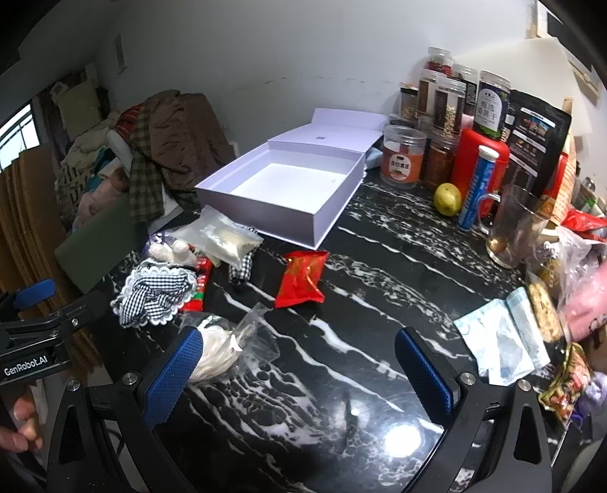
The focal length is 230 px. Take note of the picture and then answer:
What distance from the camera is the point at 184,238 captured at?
0.771ft

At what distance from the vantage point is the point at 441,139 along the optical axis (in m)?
0.333

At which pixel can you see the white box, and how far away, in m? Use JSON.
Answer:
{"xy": [281, 189], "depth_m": 0.418}

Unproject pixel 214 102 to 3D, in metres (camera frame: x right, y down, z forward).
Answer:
(-0.383, -0.705, 0.828)

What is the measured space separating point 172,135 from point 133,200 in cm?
27.3

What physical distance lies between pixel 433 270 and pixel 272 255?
21.5 cm

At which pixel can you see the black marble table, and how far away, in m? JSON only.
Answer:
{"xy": [378, 266], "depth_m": 0.283}

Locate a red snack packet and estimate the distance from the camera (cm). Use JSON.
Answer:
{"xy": [303, 278], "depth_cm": 24.2}

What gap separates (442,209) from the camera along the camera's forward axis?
0.335 meters

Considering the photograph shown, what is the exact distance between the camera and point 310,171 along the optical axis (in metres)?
0.462

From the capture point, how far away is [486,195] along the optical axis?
0.251 meters

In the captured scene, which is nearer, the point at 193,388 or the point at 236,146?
the point at 193,388

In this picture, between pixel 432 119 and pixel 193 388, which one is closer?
pixel 193 388

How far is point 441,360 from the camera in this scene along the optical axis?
7.3 centimetres

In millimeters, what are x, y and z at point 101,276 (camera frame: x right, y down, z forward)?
(-927, 81, 796)

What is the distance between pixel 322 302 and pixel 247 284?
0.316ft

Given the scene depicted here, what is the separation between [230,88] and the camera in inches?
28.86

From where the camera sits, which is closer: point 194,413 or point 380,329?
point 194,413

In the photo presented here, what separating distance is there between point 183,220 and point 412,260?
38.4 cm

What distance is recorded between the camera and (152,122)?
606 millimetres
